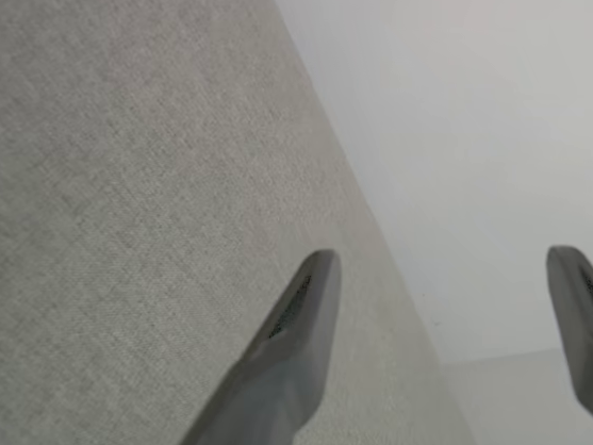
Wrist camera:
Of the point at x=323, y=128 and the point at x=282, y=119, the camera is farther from the point at x=323, y=128.
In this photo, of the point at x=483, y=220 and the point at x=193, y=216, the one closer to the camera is the point at x=193, y=216.
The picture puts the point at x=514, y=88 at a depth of 52.5 cm.
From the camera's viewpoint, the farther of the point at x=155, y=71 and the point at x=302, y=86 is the point at x=302, y=86.
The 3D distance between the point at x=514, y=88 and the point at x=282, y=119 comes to 31.8 cm.
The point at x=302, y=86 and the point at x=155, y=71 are 14.6 cm apart.
